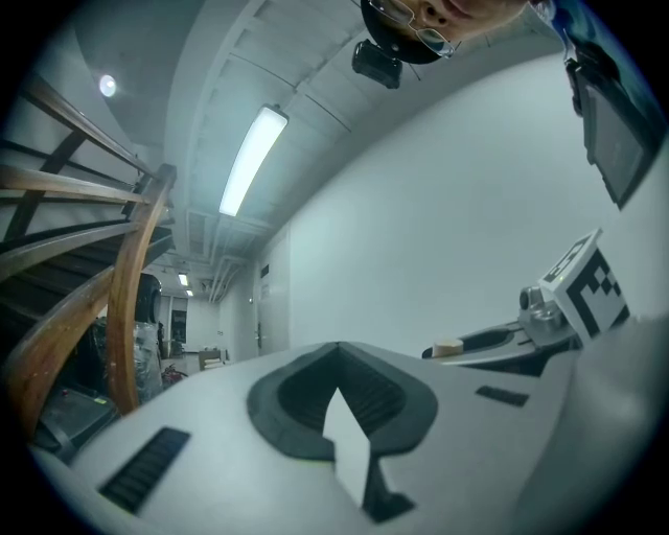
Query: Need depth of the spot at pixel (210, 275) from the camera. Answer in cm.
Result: 257.1 centimeters.
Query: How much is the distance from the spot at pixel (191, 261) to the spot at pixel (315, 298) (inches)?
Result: 96.4 inches.
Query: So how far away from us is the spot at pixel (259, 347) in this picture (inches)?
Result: 61.3 inches.
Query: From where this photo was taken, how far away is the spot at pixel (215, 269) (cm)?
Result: 242.3 centimeters.
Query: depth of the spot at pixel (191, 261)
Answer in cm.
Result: 204.9 centimeters.
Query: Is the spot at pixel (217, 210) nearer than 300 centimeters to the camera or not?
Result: Yes.
